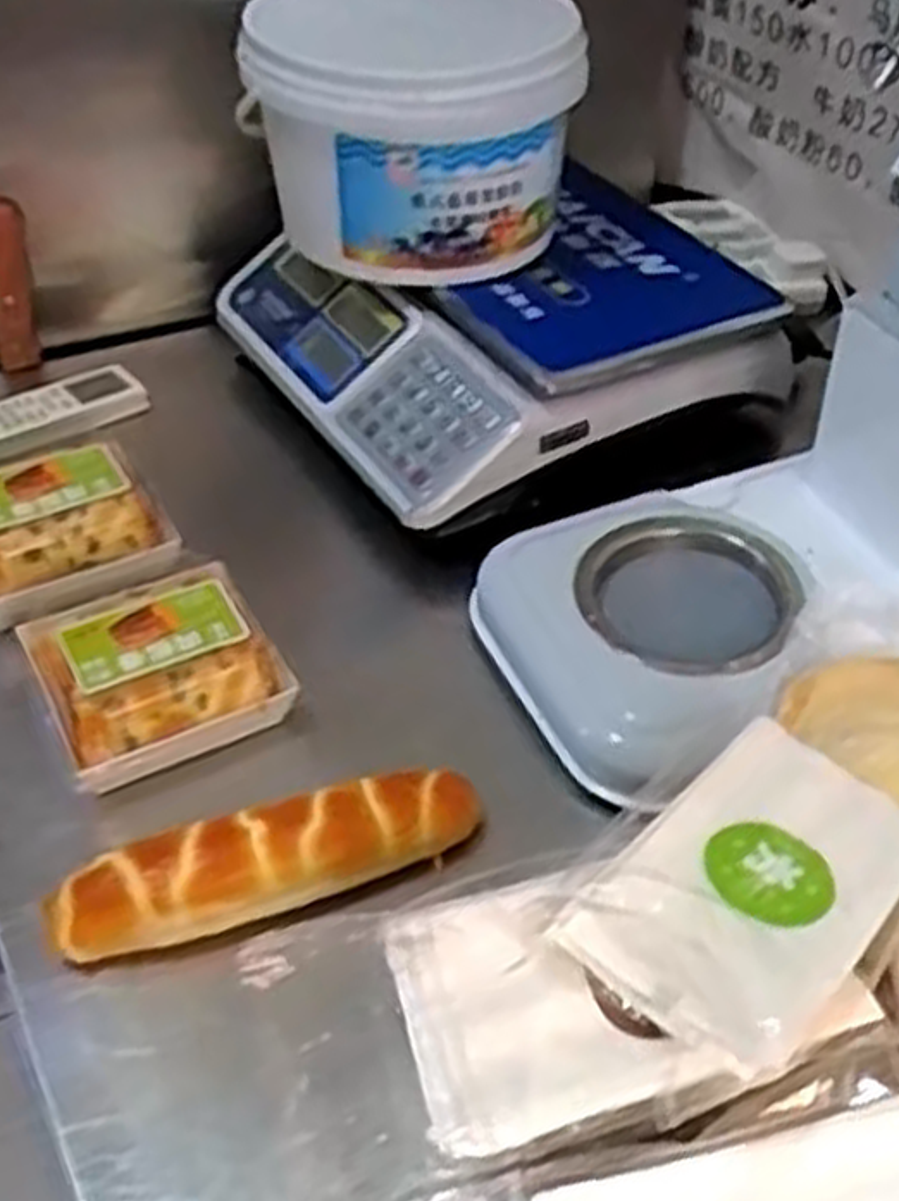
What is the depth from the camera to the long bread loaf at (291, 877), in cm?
62.8
